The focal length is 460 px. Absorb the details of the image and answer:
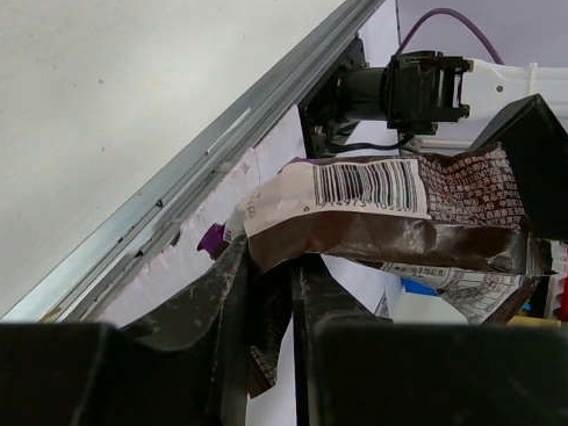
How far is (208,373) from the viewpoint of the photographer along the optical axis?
0.07 m

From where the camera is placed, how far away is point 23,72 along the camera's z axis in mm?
215

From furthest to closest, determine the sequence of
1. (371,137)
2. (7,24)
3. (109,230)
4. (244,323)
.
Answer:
(371,137), (109,230), (7,24), (244,323)

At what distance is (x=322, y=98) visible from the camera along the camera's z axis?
0.51 metres

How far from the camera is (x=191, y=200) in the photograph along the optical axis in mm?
341

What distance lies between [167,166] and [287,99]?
178 millimetres

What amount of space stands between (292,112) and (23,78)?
0.904ft

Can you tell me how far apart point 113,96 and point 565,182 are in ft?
0.78

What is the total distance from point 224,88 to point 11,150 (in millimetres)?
178

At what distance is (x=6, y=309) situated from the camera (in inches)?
8.73

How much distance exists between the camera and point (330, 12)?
1.705 feet

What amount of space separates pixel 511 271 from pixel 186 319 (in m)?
0.09

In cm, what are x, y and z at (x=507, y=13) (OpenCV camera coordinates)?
(33.6, -30.1, 66.5)

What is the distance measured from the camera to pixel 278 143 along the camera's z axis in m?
0.43

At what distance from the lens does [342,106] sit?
1.760 feet

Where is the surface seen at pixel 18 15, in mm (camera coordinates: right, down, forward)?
(-124, -92, 209)

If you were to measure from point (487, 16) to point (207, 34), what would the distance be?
21.09 inches

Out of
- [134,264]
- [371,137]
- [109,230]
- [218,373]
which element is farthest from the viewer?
[371,137]

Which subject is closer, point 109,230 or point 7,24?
point 7,24

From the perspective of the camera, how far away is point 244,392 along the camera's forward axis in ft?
0.36

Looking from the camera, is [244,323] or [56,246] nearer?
[244,323]

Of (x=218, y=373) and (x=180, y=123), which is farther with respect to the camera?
(x=180, y=123)

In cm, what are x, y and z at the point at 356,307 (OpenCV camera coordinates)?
(1.4, 1.8, 8.9)
